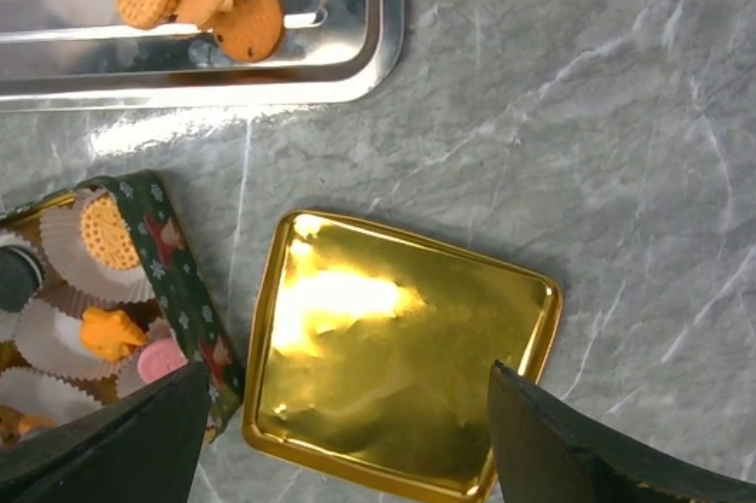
Tool tip moves 30 cm along its heading. Still short of the round orange cookie at pixel (103, 229) afterwards? -> No
What's the left-right separation from the fingertips to the round orange cookie at pixel (103, 229)? -> To be in line with the round orange cookie at pixel (103, 229), the fingertips should slide 16.1 cm left.
